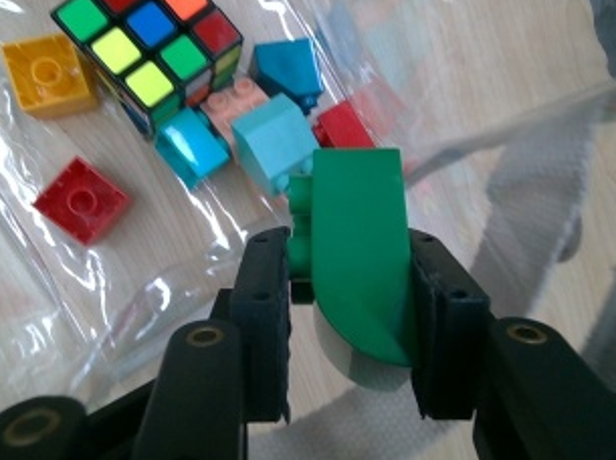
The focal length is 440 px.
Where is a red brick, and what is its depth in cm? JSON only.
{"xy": [81, 198], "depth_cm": 21.3}
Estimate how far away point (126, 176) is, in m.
0.236
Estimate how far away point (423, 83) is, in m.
0.275
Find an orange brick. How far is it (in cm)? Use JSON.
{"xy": [49, 75], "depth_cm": 21.0}
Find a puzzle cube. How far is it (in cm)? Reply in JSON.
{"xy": [146, 45], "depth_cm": 18.3}
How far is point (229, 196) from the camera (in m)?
0.248
